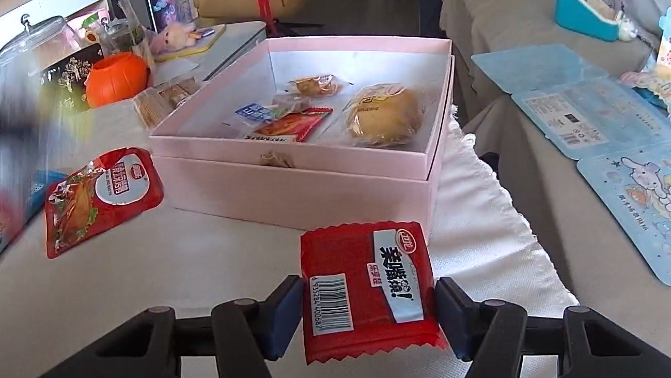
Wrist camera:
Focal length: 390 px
Q: Which horizontal direction in the camera image points from the blue-white packet at (254, 112) toward the wrapped bun: right or left? Answer in JSON.
A: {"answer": "right"}
Q: Once the photo is flipped top to bottom, which side of the frame holds the orange pumpkin-shaped container at (118, 78), left or right? Answer in JSON.
A: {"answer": "left"}
Q: If the aim is to nudge the wrapped bun so it ends up further from the blue-white packet at (254, 112), should the gripper contact the wrapped bun on its right or left side from the camera's perspective? Answer in JSON.
A: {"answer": "left"}
